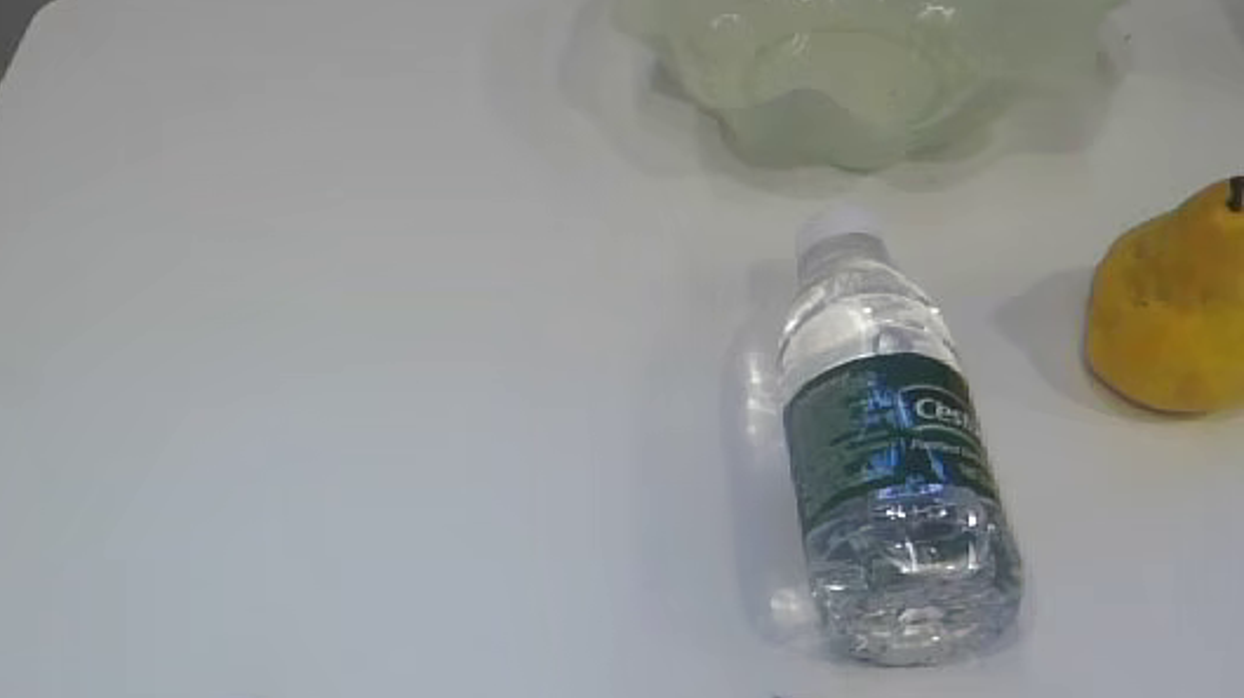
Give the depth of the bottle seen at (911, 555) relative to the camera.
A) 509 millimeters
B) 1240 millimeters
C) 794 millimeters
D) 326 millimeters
D
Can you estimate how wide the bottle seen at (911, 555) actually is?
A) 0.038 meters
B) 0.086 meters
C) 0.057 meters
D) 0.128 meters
C
